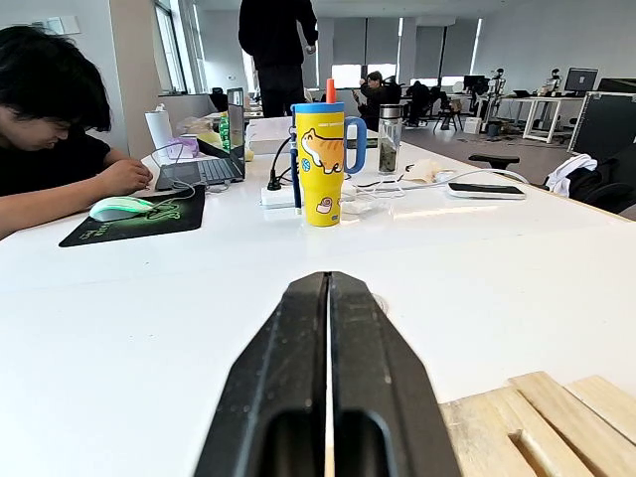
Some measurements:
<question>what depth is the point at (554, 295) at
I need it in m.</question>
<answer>Looks like 0.343 meters.</answer>
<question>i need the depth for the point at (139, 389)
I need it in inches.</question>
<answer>Around 10.0 inches.</answer>
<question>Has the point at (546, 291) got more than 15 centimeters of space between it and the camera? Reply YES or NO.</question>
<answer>YES</answer>
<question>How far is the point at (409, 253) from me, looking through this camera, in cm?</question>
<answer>Somewhere near 44.3 centimeters.</answer>
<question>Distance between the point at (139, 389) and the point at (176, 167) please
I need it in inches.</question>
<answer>I'd say 32.8 inches.</answer>
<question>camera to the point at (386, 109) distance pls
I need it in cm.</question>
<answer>Somewhere near 81.0 centimeters.</answer>
